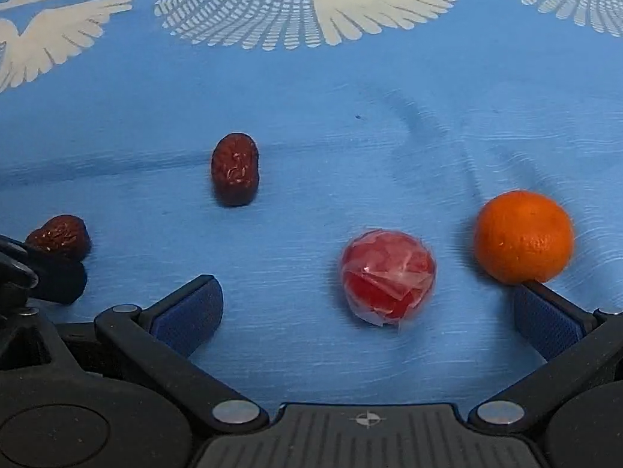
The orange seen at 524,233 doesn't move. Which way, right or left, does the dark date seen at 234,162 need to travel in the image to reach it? Right.
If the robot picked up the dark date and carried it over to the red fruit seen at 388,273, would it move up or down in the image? Down.
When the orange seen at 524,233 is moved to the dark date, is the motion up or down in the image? Up.
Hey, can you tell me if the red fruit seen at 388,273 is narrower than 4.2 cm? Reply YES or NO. YES.
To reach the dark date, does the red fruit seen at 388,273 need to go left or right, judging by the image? Left.
